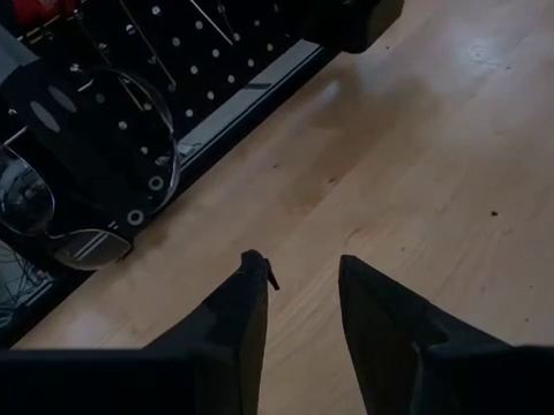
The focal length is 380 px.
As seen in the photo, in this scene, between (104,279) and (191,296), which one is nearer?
(191,296)

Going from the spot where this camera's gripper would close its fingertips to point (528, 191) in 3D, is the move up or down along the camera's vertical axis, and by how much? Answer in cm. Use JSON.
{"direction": "up", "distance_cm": 2.9}

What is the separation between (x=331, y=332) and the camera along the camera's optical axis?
0.20 metres

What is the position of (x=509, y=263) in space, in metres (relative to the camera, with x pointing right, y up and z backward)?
(0.116, -0.028, -0.187)

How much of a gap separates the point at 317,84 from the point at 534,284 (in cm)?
33.1

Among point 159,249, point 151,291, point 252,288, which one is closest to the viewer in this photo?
point 252,288

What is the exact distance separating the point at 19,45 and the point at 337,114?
0.878 feet

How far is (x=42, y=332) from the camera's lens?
33.6 cm

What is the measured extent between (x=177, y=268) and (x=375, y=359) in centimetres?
25.5

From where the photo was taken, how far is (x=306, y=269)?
245 millimetres

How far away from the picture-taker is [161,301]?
290 millimetres

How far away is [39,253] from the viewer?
0.34 m

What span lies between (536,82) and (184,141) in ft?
1.05

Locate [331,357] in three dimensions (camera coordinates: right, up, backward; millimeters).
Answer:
(28, -78, -193)

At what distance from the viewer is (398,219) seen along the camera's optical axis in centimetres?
23.9

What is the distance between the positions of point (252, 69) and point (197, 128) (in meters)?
0.10

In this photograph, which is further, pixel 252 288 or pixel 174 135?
pixel 174 135

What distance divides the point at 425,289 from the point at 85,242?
10.97 inches

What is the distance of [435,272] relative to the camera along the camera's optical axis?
201 mm

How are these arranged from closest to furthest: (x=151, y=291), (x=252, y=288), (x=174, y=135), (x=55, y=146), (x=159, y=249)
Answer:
(x=252, y=288), (x=55, y=146), (x=151, y=291), (x=159, y=249), (x=174, y=135)

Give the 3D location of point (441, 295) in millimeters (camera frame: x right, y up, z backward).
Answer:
(84, -45, -191)

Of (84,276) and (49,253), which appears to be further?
(84,276)

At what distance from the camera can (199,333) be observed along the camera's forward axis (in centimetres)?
6.2

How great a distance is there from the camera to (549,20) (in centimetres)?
31.8

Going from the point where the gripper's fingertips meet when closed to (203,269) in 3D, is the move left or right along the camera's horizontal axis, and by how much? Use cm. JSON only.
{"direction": "left", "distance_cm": 6.6}

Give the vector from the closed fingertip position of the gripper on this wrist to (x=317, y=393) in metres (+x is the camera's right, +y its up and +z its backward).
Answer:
(0.012, -0.072, -0.073)

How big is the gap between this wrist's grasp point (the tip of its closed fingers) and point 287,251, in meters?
0.16
